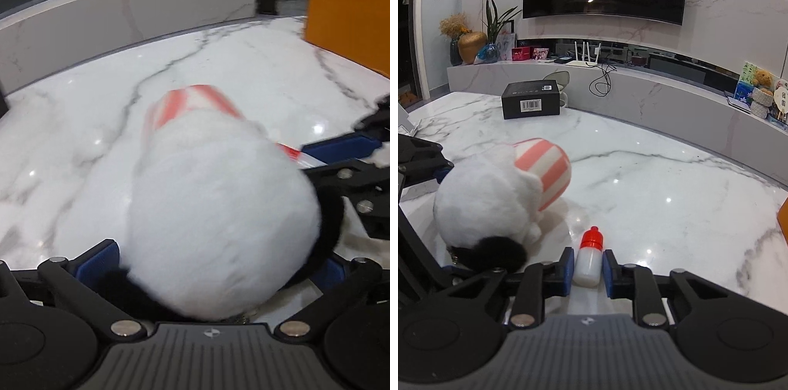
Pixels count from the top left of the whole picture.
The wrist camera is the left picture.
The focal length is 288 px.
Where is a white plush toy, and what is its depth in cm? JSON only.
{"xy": [222, 223], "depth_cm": 9.1}
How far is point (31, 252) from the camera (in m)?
0.15
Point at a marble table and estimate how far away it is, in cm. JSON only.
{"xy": [56, 157], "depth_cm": 20.6}
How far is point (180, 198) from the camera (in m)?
0.09
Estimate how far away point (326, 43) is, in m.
0.34
